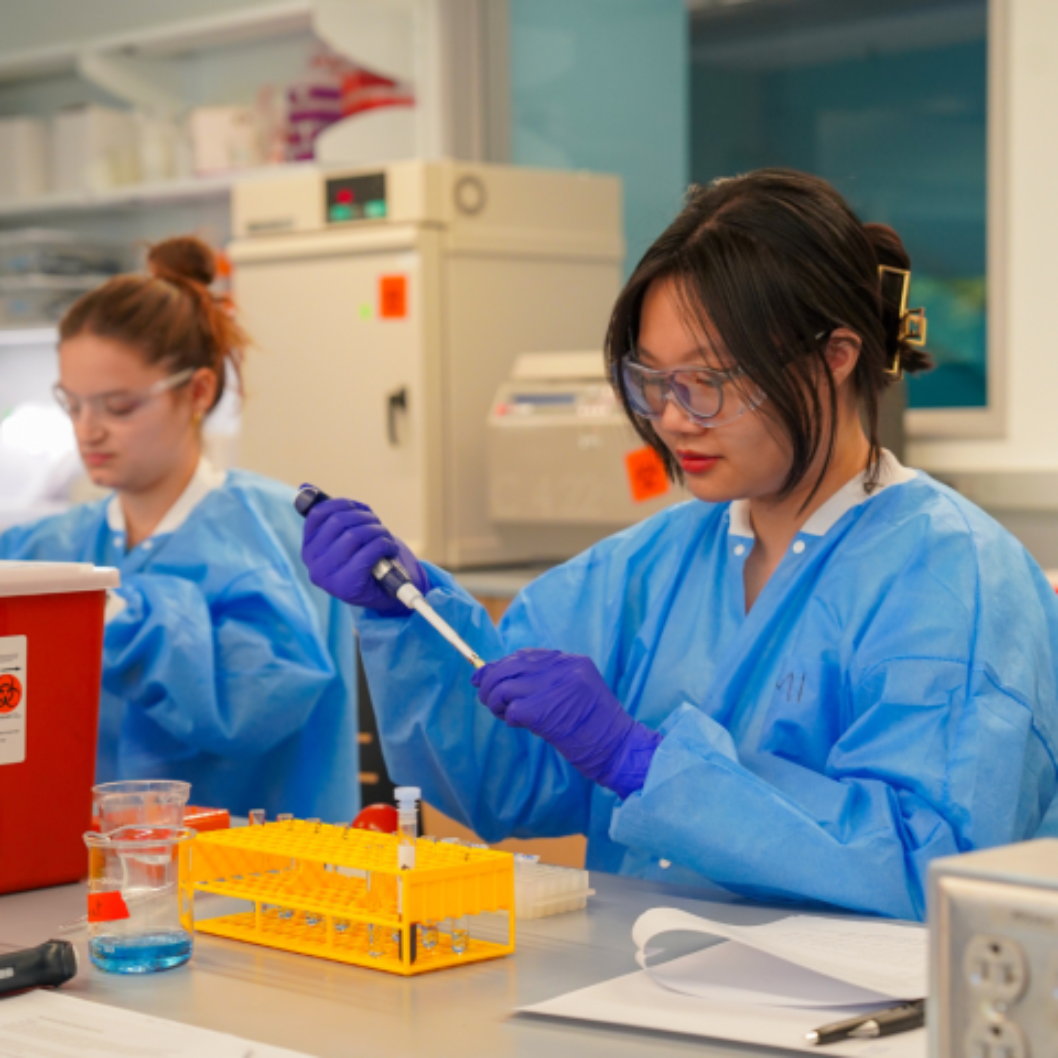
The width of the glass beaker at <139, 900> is 0.2 feet.
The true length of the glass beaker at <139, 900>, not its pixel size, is 0.3 feet.
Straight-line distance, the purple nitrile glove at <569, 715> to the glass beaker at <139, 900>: 1.1 feet.
